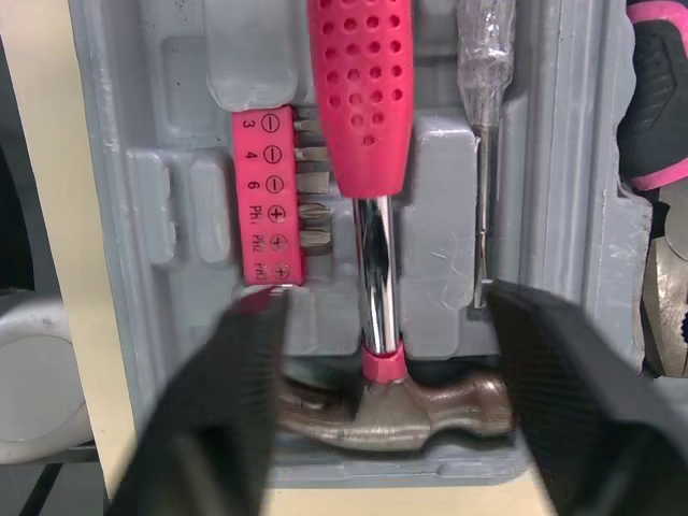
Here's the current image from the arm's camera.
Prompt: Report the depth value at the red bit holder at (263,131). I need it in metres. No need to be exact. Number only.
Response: 0.11

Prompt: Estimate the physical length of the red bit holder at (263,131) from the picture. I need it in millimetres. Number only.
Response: 47

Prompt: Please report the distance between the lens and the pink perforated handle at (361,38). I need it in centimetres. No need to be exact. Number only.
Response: 9

